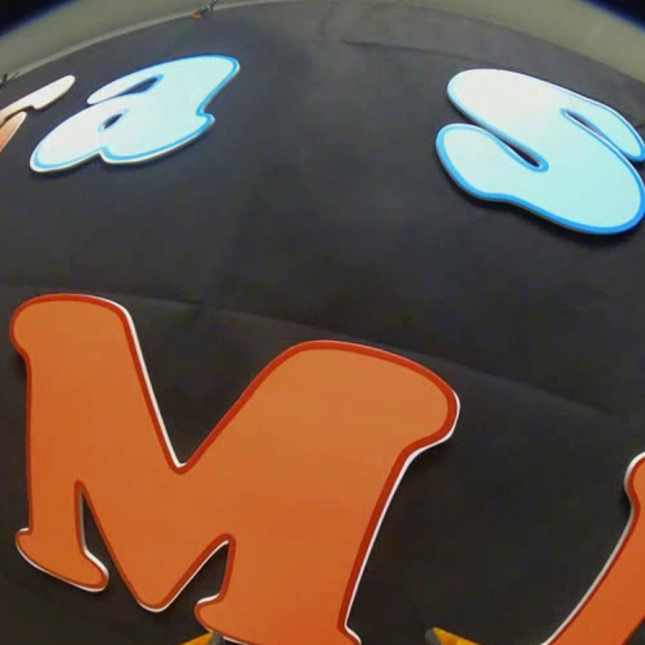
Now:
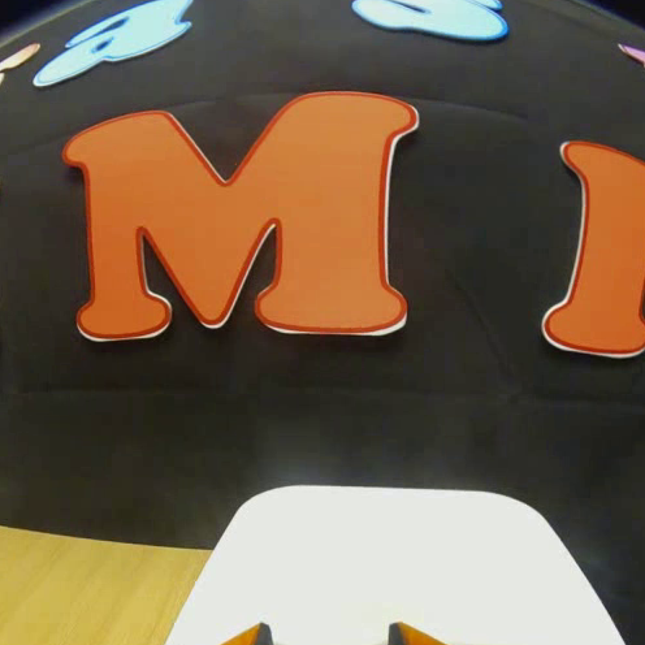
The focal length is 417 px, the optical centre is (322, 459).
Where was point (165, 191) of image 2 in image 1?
[109, 447]
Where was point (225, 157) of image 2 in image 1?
[185, 425]
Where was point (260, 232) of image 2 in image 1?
[210, 544]
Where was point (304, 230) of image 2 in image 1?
[261, 558]
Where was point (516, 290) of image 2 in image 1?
[499, 633]
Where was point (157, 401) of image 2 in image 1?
[88, 636]
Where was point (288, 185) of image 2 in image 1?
[251, 496]
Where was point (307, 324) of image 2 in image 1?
[250, 638]
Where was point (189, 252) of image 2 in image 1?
[129, 535]
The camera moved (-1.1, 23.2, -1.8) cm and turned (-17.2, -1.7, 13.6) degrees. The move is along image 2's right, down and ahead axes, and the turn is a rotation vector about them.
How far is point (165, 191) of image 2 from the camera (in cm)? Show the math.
Same point in image 1: (109, 447)
Lens distortion: too large to triangulate
Depth ~ 30.0 cm
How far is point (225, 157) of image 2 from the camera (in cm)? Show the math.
Same point in image 1: (185, 425)
Lens distortion: too large to triangulate
Depth ~ 28.1 cm
